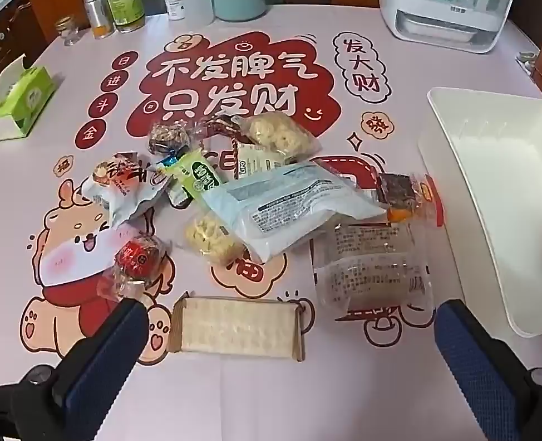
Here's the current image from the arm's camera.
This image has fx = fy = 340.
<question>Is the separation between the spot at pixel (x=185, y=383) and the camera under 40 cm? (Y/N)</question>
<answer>Y</answer>
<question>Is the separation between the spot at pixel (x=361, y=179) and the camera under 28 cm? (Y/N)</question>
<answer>N</answer>
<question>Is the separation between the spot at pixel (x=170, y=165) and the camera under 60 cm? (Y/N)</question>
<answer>Y</answer>
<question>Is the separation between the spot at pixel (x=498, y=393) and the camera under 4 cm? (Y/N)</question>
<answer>N</answer>
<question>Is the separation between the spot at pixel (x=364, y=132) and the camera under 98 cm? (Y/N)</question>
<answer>Y</answer>
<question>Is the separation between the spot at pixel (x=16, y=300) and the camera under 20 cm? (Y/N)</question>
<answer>N</answer>
